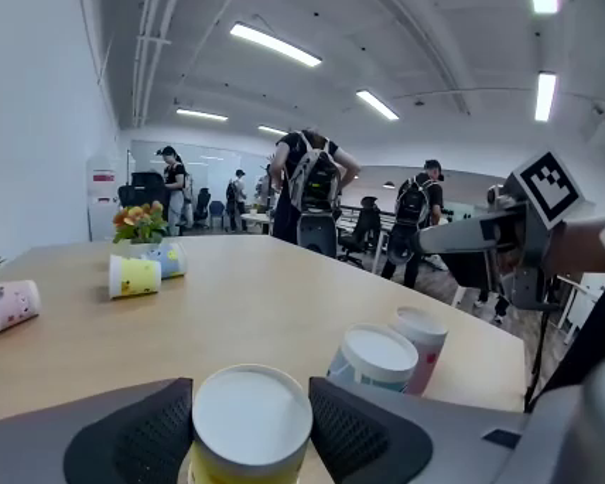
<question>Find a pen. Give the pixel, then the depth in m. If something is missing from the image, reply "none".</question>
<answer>none</answer>
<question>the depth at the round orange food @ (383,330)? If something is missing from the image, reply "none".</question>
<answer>none</answer>
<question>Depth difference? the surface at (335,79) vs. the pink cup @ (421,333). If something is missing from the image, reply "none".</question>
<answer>It's 3.985 m farther away.</answer>
